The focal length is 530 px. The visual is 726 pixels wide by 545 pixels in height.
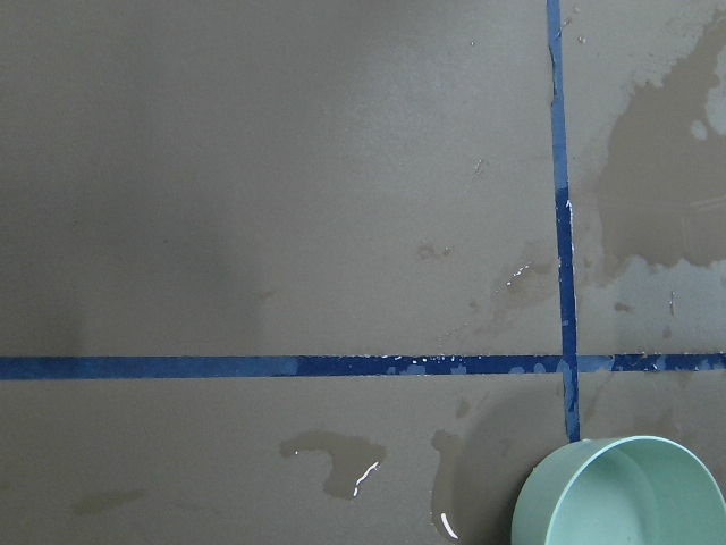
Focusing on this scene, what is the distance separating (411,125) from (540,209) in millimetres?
92

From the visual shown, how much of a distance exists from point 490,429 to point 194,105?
228 millimetres

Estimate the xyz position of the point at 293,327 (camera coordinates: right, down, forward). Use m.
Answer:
(-0.035, 0.026, 0.261)

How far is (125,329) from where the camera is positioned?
0.778 ft

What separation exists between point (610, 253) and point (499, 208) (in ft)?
0.27

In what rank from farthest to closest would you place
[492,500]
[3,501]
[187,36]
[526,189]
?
1. [526,189]
2. [492,500]
3. [187,36]
4. [3,501]

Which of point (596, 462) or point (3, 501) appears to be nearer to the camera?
point (3, 501)

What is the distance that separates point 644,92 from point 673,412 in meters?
0.21

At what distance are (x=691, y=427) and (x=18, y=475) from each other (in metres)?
0.37

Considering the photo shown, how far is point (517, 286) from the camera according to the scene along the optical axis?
0.30 m

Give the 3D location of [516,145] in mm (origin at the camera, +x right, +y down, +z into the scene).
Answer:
(90, -76, 312)

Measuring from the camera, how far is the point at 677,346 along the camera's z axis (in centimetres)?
33.3

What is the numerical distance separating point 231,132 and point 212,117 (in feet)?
0.04

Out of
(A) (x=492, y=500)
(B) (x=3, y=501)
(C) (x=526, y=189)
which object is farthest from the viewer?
(C) (x=526, y=189)

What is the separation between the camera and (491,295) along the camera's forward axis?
296 mm

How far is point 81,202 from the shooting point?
237mm

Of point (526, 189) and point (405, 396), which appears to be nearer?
point (405, 396)

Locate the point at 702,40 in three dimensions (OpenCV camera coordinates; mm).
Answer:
(239, -166, 369)

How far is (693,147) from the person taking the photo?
35.5 cm

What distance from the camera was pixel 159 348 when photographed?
24.1 cm

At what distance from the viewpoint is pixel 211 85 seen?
26.0 centimetres

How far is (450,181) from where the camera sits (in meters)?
0.30

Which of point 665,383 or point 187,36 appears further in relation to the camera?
point 665,383
